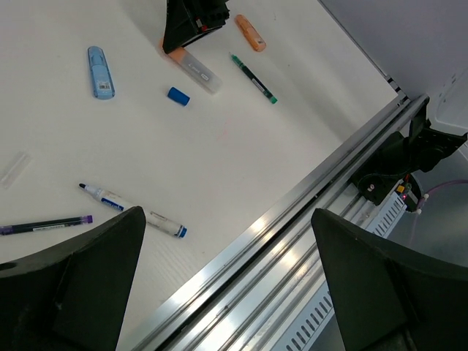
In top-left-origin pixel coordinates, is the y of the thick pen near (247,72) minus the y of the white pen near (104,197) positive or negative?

negative

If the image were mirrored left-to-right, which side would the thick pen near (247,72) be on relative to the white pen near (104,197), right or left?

left

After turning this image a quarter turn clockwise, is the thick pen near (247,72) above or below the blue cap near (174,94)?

below

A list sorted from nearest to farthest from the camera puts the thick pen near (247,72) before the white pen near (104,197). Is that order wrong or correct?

wrong

